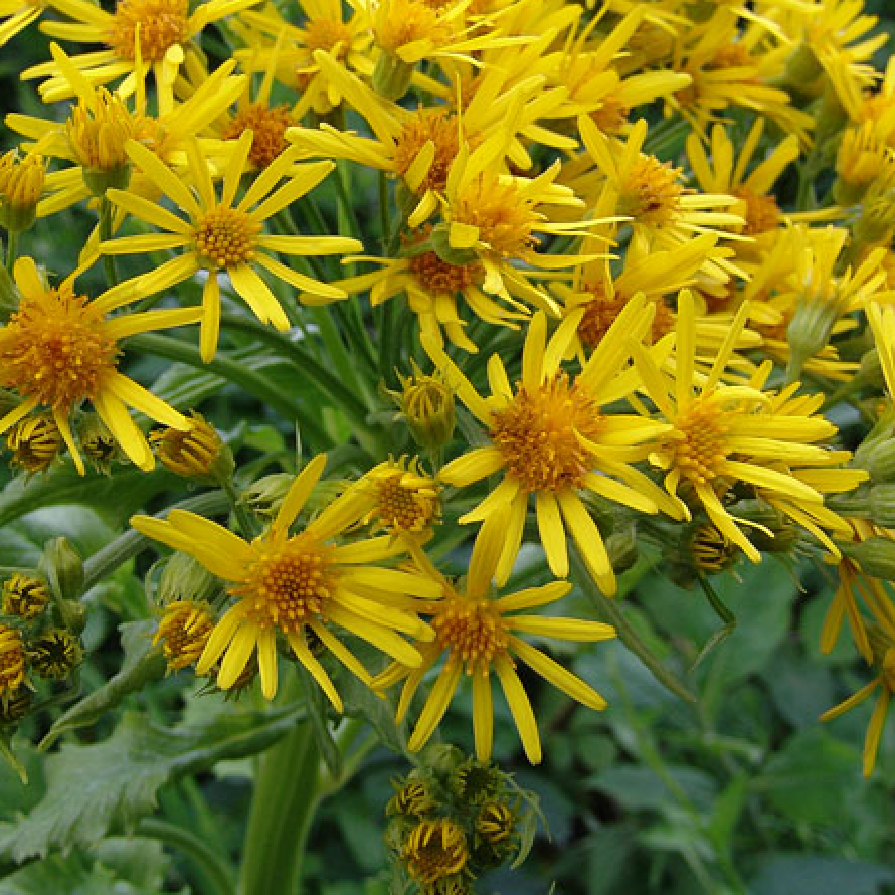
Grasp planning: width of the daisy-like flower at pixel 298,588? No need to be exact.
1 in

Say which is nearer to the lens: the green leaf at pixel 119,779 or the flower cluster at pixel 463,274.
The flower cluster

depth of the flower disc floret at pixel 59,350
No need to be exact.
5 in

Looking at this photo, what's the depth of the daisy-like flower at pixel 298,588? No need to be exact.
5 in

